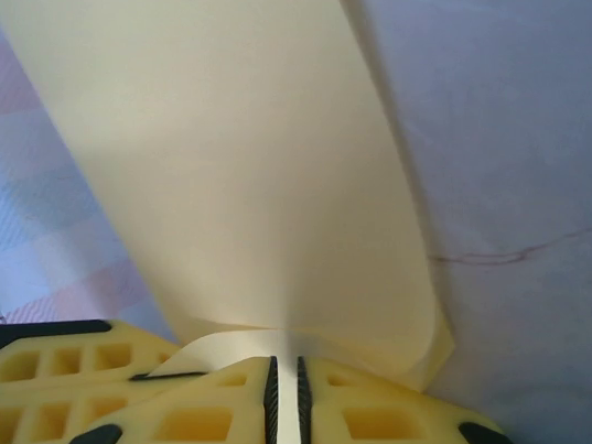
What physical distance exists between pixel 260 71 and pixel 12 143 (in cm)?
17.8

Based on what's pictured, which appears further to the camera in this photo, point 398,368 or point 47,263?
point 47,263

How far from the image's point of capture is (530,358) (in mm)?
57

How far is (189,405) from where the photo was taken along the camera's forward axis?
0.068m

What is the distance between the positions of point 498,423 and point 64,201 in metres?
0.168

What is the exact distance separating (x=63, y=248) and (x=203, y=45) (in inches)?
6.39

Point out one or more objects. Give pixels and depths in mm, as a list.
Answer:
- paper [232,148]: 82 mm

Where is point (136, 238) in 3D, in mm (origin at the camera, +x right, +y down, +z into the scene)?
(-49, 5, 130)

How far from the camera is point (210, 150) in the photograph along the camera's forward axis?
87 mm

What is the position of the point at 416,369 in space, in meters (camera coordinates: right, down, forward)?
(0.019, 0.024, 0.071)

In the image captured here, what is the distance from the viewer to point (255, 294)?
9.6 centimetres

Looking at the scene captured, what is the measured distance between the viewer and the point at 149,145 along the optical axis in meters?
0.103

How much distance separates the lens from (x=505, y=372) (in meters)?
0.060

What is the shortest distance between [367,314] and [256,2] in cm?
5.3

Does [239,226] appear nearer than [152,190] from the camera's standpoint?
Yes

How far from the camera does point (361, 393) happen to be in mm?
72

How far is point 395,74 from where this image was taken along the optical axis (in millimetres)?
55

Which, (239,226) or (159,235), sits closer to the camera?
(239,226)
